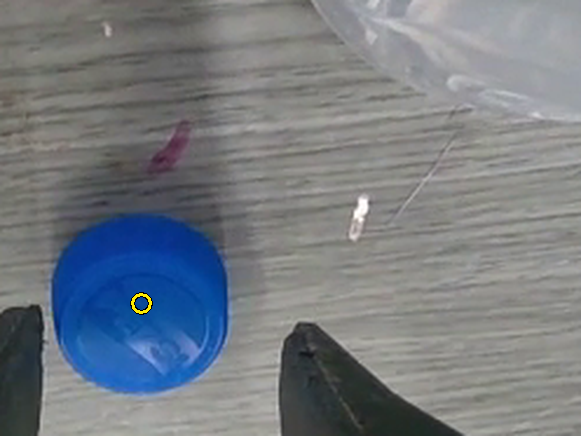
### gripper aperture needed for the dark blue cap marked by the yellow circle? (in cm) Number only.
2.9

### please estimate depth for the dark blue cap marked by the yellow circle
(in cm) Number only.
14.4

